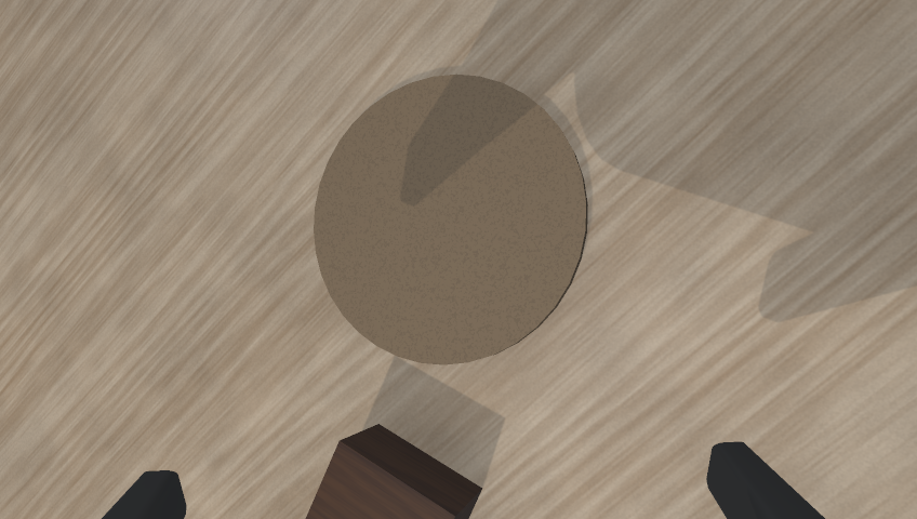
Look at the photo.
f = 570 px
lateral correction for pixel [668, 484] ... right
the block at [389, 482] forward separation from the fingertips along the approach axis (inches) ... 1.3
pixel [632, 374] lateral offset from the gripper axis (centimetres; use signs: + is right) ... 5.3
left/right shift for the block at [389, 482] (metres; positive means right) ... -0.016
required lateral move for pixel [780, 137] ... right
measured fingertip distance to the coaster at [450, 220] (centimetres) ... 8.5
